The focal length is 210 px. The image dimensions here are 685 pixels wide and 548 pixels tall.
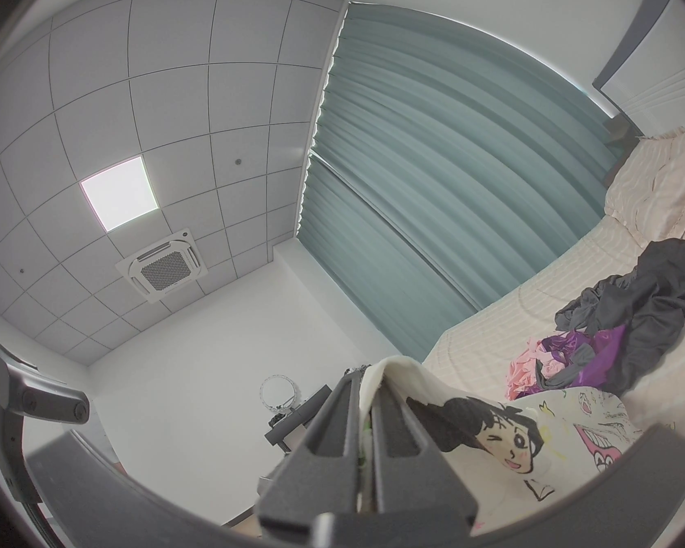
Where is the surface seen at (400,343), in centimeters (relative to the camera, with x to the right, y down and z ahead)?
(83.1, 100.6, 291.1)

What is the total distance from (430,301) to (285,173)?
7.616 ft

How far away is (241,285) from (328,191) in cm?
211.3

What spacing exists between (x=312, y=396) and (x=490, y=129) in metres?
3.164

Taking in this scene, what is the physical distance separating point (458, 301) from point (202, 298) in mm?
3621

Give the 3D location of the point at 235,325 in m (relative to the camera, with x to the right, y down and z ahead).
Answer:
(-1.645, 0.795, 3.017)

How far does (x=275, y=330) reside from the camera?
3.114 meters

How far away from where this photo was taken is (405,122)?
55.78 inches

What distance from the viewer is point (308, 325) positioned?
3240 millimetres

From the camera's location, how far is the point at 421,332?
247.5 cm

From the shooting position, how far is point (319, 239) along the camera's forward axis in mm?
3161

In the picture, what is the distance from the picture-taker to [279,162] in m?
2.288

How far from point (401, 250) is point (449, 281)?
577 mm

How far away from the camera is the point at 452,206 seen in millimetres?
1499

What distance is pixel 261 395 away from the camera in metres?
2.605

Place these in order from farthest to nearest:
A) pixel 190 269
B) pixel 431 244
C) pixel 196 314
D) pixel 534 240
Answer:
pixel 196 314
pixel 190 269
pixel 431 244
pixel 534 240

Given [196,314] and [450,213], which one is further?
[196,314]

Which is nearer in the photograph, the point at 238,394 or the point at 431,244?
the point at 431,244

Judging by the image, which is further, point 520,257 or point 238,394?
point 238,394

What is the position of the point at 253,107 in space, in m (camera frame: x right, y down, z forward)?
(-0.851, -1.523, 1.549)

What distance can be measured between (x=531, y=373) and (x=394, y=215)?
1.746m

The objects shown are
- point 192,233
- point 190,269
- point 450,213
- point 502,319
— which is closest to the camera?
point 502,319

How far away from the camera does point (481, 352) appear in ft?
2.948
